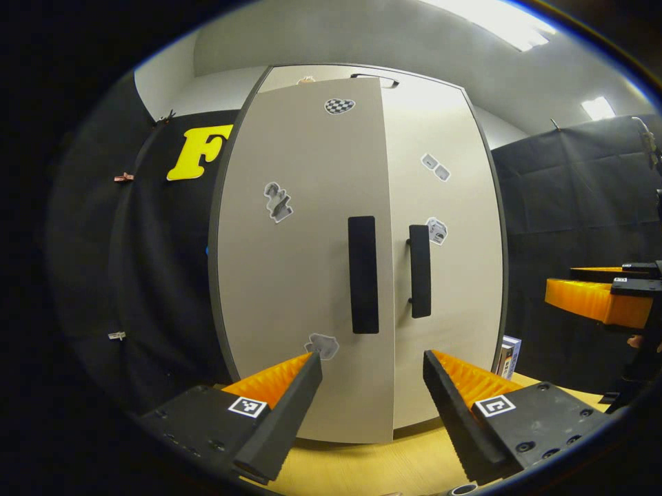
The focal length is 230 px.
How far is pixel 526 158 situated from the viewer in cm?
77.5

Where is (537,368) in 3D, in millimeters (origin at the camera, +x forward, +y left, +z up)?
(596, -1044, -744)

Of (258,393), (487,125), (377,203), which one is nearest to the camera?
(258,393)

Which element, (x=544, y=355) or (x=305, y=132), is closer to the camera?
(x=305, y=132)

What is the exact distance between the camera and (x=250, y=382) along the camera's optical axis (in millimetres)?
96

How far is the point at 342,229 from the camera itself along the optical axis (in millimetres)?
261

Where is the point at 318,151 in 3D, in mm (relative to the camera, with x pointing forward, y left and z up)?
(282, 22, 153)

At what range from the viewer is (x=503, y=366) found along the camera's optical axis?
41.4 cm

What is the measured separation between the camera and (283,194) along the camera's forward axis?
28.6 cm

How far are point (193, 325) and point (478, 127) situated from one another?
1149mm

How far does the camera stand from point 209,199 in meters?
0.731

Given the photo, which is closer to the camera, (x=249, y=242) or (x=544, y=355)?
(x=249, y=242)

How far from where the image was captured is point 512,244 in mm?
923

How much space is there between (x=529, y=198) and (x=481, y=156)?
0.857 meters

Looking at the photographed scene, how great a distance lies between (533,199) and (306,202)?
3.985ft

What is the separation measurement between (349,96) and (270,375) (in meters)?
0.416

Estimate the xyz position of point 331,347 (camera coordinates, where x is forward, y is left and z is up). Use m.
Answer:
(0.249, 0.004, -0.140)

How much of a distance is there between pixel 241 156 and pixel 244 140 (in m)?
0.038

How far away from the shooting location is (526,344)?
722 mm

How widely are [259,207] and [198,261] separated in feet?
1.910

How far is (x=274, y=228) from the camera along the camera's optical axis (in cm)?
28.4

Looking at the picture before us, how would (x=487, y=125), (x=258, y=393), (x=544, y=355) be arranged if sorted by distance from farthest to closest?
(x=487, y=125), (x=544, y=355), (x=258, y=393)
